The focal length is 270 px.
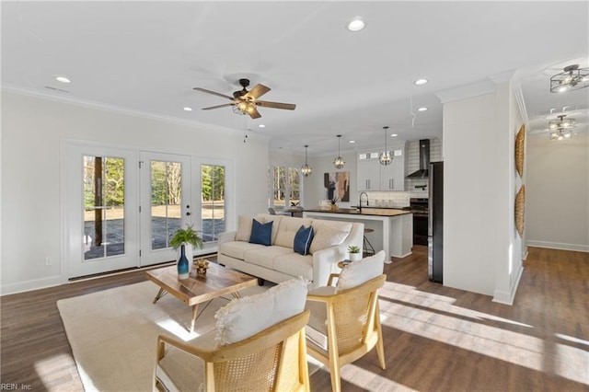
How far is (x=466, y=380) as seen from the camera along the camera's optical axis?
2.03m

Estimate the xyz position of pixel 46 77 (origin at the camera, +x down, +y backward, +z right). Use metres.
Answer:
(-1.48, -3.41, -3.10)

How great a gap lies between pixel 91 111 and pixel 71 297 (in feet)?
9.29

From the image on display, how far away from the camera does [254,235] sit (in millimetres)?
4590

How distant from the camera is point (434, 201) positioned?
419 centimetres

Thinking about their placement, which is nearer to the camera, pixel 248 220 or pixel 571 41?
pixel 571 41

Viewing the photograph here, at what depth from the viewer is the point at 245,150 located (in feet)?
21.7

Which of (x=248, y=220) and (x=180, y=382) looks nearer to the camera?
(x=180, y=382)

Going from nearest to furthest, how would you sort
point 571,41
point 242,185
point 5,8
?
point 5,8 < point 571,41 < point 242,185

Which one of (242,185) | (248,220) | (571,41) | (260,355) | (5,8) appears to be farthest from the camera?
(242,185)

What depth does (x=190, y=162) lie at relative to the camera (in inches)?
222

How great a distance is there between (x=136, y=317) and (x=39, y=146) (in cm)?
296

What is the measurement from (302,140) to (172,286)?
5584mm

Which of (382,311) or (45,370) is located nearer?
(45,370)

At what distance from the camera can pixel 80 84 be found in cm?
362

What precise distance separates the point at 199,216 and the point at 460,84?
5.13 metres

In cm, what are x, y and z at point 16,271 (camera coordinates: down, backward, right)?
(105, -379, -386)

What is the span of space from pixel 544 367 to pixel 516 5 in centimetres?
284

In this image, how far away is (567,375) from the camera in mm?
2086

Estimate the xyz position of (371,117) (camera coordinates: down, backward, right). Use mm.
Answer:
(-1534, -5324, 1498)

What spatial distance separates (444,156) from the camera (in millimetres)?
3971

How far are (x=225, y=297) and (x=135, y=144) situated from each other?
3208mm

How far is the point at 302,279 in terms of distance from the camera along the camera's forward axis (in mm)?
1510
